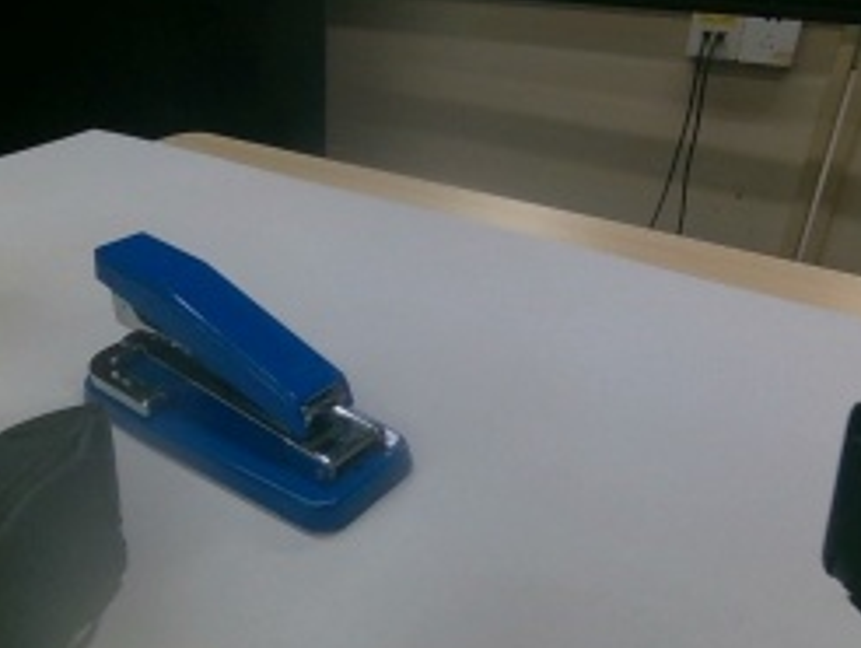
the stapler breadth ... 5.9 cm
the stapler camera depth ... 26.7 cm
